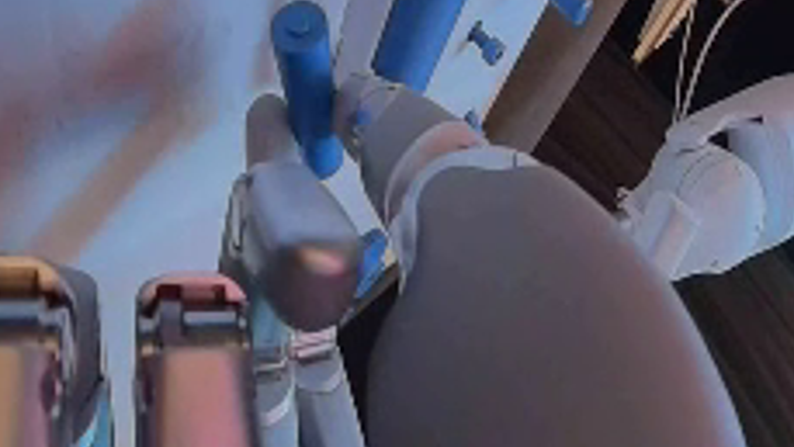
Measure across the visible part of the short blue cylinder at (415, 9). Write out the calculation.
Actual size ≈ 2.2 cm
Edge pixels: (395, 0), (452, 25)
Apparent size = √((452 - 395)² + (25 - 0)²) = 62 px
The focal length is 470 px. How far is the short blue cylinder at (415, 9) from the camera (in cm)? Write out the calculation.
Distance from the camera = focal length × actual size / apparent size = 470 × 2.2 / 62 = 16.7 cm
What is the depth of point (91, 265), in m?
0.15
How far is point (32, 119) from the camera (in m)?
0.10
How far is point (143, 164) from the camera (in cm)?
14.0
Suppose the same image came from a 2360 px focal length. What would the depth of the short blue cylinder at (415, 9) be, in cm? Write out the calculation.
Distance from the camera = focal length × actual size / apparent size = 2360 × 2.2 / 62 = 83.7 cm
